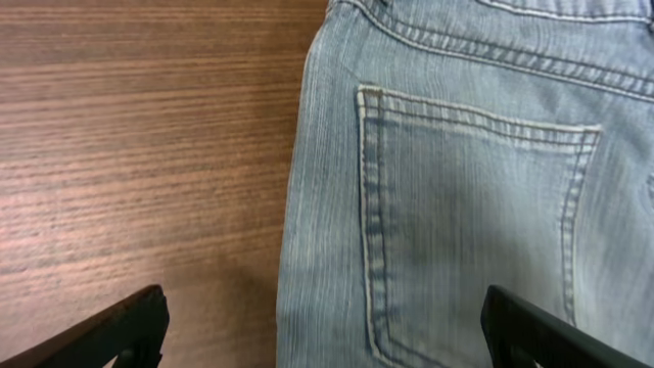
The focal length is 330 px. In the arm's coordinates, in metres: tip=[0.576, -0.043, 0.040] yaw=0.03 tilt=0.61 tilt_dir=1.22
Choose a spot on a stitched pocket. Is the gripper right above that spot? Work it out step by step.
Stitched pocket: at (473, 173)
Where the gripper would land: (300, 278)
Gap right in the image ≈ 0.081 m
Gap up in the image ≈ 0.046 m
Image right, in the arm's axes = (cos(yaw), sin(yaw)) = (cos(0.03), sin(0.03)) = (1.000, 0.030)
Image up, in the arm's axes = (-sin(yaw), cos(yaw)) = (-0.030, 1.000)
Move = gap right × image right + gap up × image up = 0.081 × (1.000, 0.030) + 0.046 × (-0.030, 1.000) = (0.080, 0.048) m
New position = tip + move = (0.576, -0.043) + (0.080, 0.048) = (0.656, 0.005) m
Length of the move = √(0.080² + 0.048²) = 0.093 m
Lined up (within 0.02 m)? 0.093 ≥ 0.02, so no
